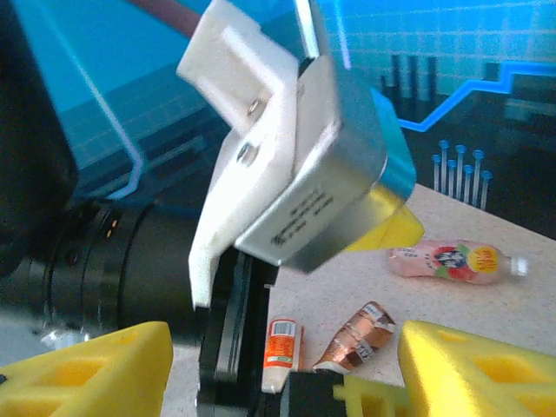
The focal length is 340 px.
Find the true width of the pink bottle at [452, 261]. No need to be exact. The true width of the pink bottle at [452, 261] is 7 centimeters.
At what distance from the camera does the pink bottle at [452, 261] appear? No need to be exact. The range from the camera to the pink bottle at [452, 261] is 55 centimeters.
